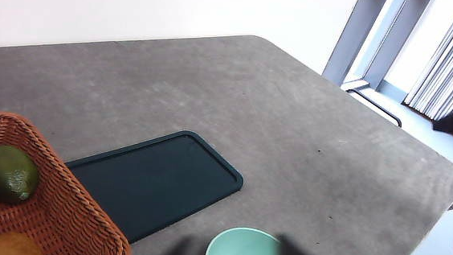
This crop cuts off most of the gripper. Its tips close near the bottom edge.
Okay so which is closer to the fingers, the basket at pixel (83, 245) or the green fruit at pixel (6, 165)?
the basket

